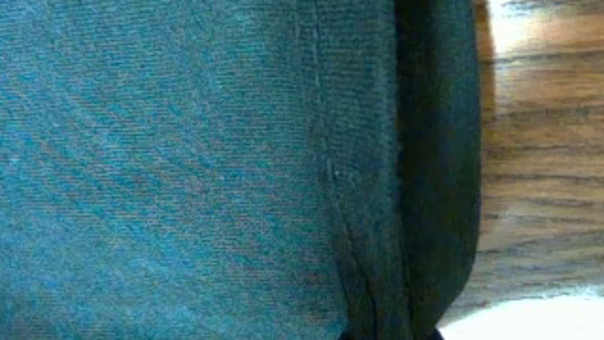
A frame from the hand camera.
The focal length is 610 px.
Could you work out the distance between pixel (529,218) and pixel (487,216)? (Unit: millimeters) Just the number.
6

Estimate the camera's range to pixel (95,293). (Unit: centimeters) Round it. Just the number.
12

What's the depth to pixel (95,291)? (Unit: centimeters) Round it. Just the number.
12

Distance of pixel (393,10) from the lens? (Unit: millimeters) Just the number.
79

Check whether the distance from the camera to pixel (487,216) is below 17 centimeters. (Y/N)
Y

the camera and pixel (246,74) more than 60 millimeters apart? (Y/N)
Y

